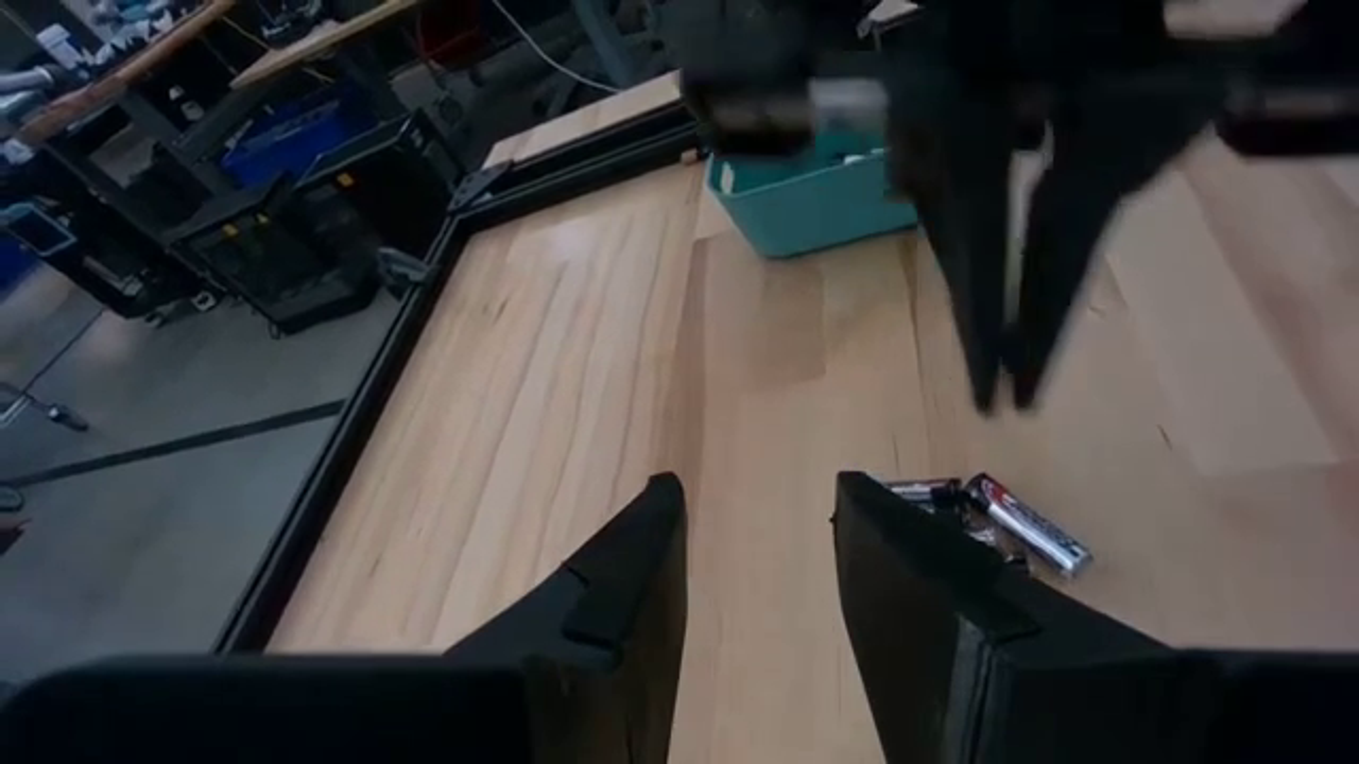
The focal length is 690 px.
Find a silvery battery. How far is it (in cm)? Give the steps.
Pixel: (1011, 512)
Edge pixels: (970, 480), (1081, 566)
Span in the image = sqrt((1081 - 970)^2 + (566 - 480)^2) = 140 px
Physical span: about 5.0 cm
Depth = focal length * physical span / span in the image = 690 * 5.0 / 140 = 24.6 cm
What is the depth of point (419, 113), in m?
2.336
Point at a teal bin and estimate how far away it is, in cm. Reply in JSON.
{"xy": [803, 202], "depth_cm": 38.6}
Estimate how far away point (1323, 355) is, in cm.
25.7
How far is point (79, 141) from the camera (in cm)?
309.9
